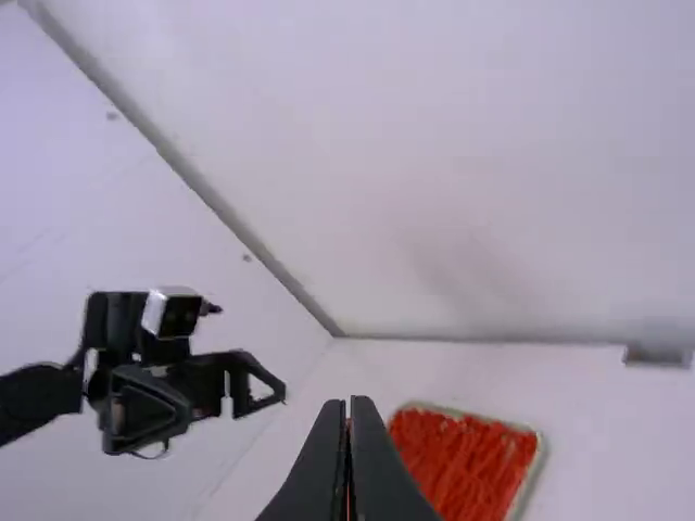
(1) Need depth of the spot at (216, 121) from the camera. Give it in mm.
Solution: 762 millimeters, roughly.
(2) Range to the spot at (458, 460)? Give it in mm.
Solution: 499 millimeters.
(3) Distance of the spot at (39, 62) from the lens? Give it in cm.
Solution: The camera is 83.6 centimeters from the spot at (39, 62).
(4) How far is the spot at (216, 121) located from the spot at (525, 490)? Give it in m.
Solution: roughly 0.722 meters
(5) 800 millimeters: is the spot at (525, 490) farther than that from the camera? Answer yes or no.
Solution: no
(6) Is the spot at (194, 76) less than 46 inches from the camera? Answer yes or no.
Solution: yes
